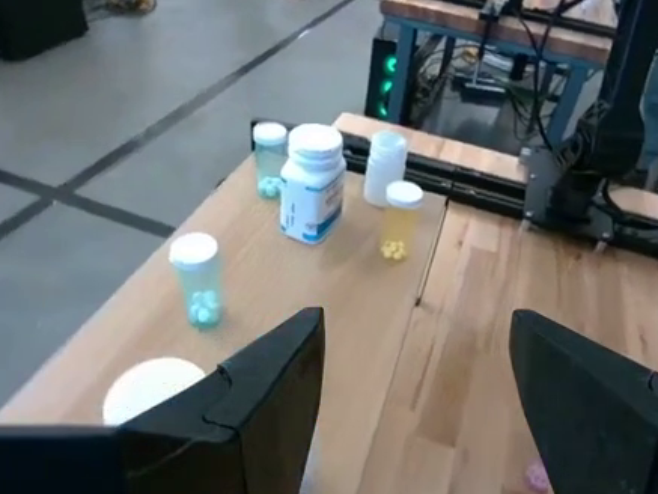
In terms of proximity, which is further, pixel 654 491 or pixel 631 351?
pixel 631 351

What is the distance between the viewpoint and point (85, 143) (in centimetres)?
229.8

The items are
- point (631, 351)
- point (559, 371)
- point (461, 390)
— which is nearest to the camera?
point (559, 371)

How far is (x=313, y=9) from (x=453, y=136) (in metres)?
2.26

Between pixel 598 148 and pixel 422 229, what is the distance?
1.106ft

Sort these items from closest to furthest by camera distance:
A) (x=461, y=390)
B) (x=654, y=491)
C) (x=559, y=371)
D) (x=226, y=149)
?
1. (x=654, y=491)
2. (x=559, y=371)
3. (x=461, y=390)
4. (x=226, y=149)

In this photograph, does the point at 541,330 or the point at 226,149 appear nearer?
the point at 541,330

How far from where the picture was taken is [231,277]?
364 mm

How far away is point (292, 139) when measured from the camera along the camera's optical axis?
0.36 meters

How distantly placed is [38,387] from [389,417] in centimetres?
27.7

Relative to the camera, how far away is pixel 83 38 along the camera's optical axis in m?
3.21

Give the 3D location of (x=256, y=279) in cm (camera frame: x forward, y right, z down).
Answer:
(36.5, -5.2, 2.4)

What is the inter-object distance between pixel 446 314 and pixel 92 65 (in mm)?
3004

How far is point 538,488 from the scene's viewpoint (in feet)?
1.30

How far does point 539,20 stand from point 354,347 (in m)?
1.61

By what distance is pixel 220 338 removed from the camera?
32.3 centimetres

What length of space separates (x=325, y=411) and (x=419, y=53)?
6.480 ft

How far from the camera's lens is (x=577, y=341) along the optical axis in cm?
8.3

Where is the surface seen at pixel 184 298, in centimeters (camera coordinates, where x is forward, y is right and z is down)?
(31.8, -9.0, 3.3)

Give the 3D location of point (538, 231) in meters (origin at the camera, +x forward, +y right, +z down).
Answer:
(0.669, 0.299, -0.023)

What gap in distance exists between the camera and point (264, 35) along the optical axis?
3.49 m

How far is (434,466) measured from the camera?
412 mm
